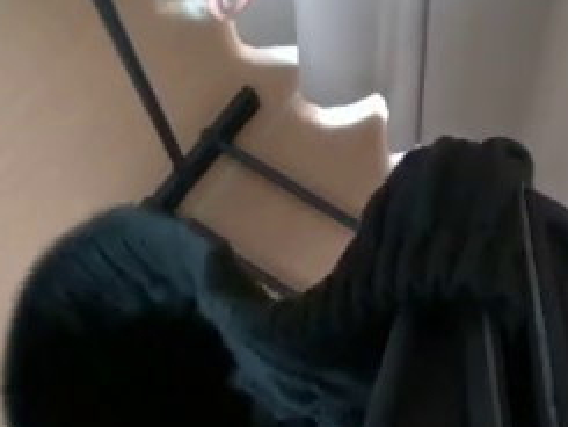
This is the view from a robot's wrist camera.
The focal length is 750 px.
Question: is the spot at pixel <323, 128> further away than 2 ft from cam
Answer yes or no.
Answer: Yes

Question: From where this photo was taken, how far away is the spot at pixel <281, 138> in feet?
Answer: About 4.7 ft

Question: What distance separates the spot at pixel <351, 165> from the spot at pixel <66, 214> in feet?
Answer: About 1.6 ft

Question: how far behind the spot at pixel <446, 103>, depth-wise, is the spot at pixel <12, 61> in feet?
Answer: About 1.4 ft

